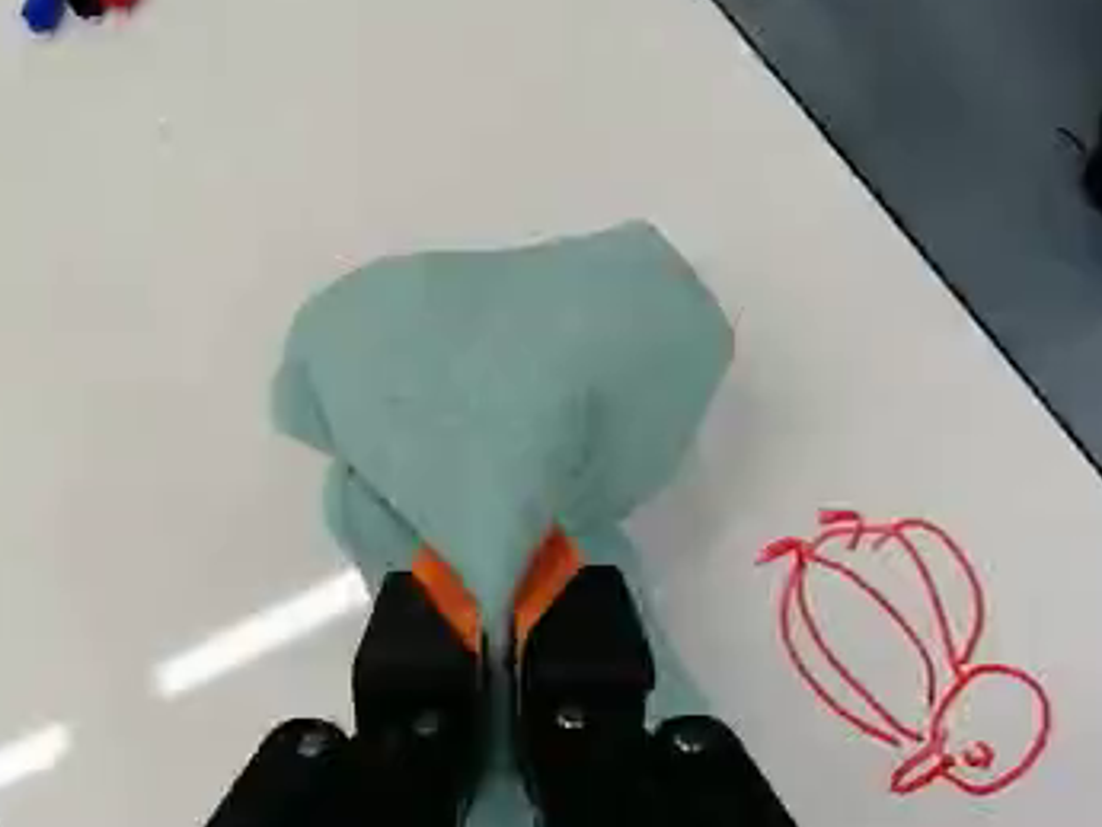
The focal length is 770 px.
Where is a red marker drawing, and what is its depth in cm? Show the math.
Position in the image: (911, 652)
Edge pixels: (818, 704), (987, 607)
Span in pixels = √((987 - 818)² + (704 - 607)²) = 195 px
True span ≈ 6.4 cm
Distance = focal length × true span / span in pixels = 770 × 6.4 / 195 = 25.3 cm
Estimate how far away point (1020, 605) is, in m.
0.251
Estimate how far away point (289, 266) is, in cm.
36.6
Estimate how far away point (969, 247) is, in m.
1.013
